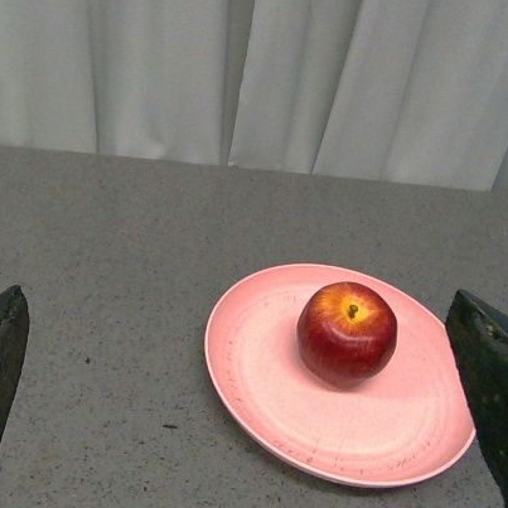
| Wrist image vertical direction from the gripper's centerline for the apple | Down |
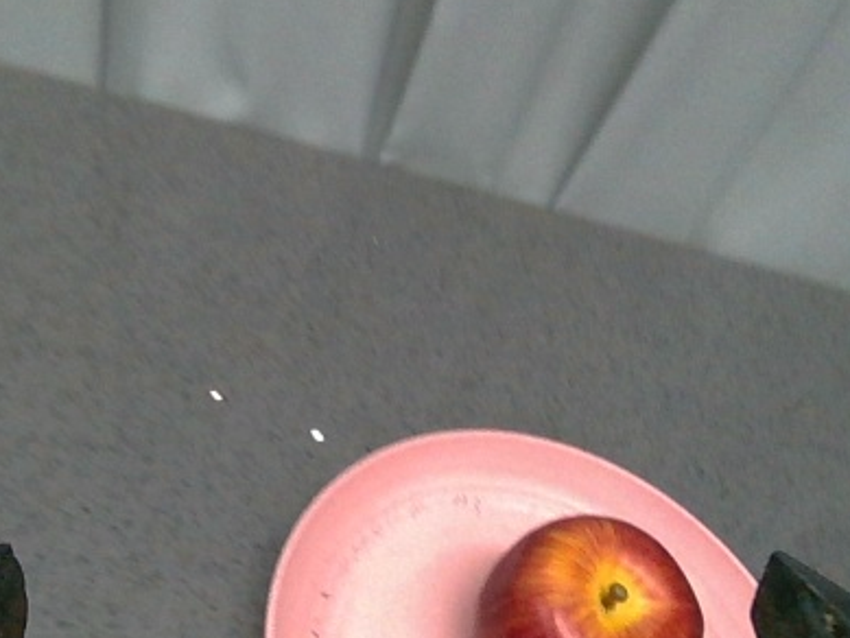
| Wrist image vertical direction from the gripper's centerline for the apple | Down |
